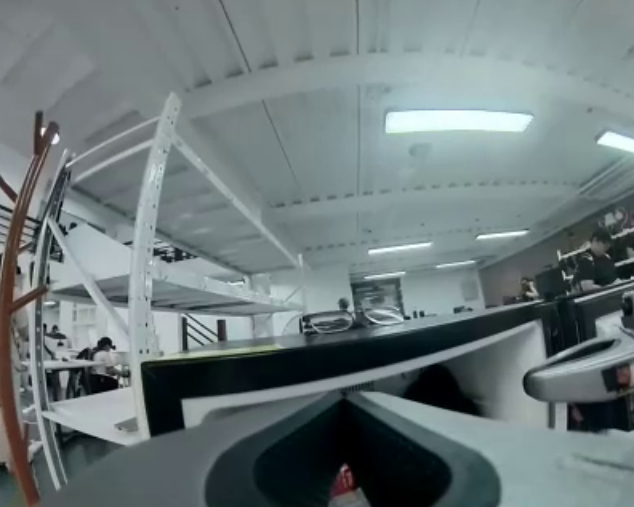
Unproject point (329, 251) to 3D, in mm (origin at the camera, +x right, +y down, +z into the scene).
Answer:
(224, -32, 4531)

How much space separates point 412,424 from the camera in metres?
0.063

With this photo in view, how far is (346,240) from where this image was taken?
4.552 meters

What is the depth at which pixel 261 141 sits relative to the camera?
2136 millimetres

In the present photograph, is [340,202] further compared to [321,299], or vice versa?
[321,299]

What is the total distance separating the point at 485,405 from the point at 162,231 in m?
1.610

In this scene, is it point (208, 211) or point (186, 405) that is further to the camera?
point (208, 211)

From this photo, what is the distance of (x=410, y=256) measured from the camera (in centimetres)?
427.7

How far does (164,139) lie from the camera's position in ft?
2.075

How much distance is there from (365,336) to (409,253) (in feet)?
14.575

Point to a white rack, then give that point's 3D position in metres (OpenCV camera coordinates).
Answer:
(152,279), at (-0.414, 0.059, 0.547)

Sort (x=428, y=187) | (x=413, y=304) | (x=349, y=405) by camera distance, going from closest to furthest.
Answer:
(x=349, y=405)
(x=428, y=187)
(x=413, y=304)

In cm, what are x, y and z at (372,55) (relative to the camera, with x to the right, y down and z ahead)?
(34.0, -132.9, 134.0)

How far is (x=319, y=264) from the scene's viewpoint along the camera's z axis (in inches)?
183.83

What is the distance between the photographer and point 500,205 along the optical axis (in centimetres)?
330.6

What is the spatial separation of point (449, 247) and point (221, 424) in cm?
475.8

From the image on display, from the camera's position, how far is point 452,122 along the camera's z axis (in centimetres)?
144.0

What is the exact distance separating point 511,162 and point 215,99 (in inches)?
128.14
